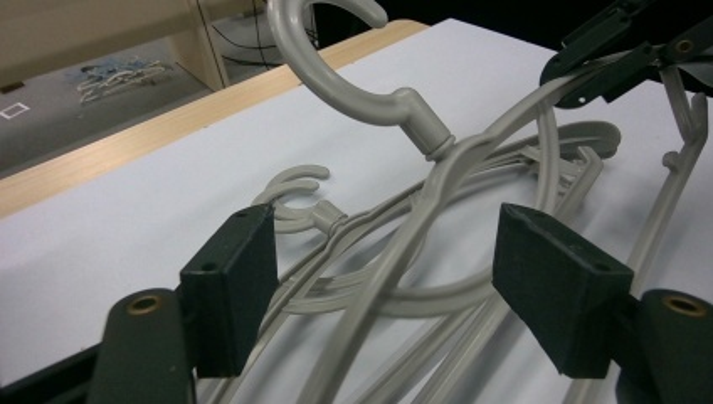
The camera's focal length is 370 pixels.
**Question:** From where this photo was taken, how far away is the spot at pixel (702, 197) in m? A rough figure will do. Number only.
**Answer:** 0.28

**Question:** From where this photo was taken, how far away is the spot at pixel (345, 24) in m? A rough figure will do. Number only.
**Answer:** 1.42

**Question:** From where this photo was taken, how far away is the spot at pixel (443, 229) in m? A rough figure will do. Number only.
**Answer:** 0.27

